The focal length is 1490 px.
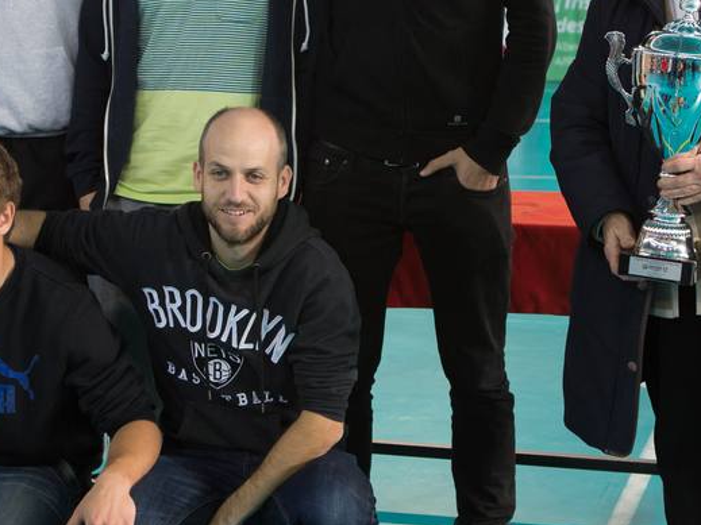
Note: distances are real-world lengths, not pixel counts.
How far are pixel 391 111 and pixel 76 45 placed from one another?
822mm

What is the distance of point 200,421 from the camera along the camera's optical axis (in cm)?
339

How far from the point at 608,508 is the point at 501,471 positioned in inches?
25.9

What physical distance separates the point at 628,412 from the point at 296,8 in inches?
47.1

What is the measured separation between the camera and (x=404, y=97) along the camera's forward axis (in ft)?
11.1

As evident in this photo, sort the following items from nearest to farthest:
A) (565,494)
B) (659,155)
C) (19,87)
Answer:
(659,155)
(19,87)
(565,494)

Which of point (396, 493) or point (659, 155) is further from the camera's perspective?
point (396, 493)

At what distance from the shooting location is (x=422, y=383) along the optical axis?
5384mm

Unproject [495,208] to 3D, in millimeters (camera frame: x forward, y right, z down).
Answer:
(3476, 339, -127)

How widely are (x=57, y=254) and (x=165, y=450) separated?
516 millimetres

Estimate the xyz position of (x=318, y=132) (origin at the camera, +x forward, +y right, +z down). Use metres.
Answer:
(3.52, -0.08, -0.31)

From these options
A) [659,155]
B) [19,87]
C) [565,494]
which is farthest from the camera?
[565,494]

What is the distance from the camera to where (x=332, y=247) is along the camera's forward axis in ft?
11.4

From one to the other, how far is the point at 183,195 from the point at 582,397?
106cm

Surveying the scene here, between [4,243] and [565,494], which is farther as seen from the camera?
[565,494]

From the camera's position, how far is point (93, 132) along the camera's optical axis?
11.7 ft

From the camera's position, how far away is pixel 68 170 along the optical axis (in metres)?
3.65

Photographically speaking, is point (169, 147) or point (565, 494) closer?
point (169, 147)

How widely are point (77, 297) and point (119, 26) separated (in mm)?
648

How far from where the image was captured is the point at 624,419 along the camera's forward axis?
3065mm

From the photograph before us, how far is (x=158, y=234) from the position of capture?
10.9 feet

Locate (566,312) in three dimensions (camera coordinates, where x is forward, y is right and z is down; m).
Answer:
(4.23, 0.61, 0.14)

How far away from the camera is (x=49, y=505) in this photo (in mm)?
3323
